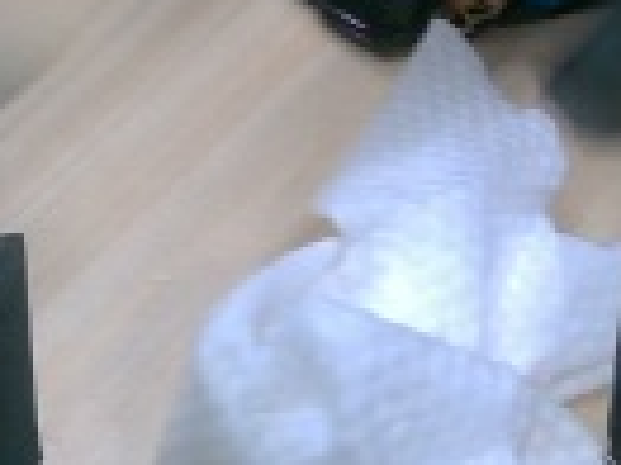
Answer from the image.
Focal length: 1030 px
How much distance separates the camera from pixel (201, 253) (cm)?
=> 18.9 cm from the camera.
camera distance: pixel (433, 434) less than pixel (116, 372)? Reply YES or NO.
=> YES.
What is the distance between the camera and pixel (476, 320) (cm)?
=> About 16.5 cm from the camera.
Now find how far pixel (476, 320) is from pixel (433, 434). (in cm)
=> It comes to 2.6 cm.
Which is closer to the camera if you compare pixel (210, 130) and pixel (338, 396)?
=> Pixel (338, 396), it seems.
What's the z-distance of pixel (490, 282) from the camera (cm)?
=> Close to 17.1 cm.
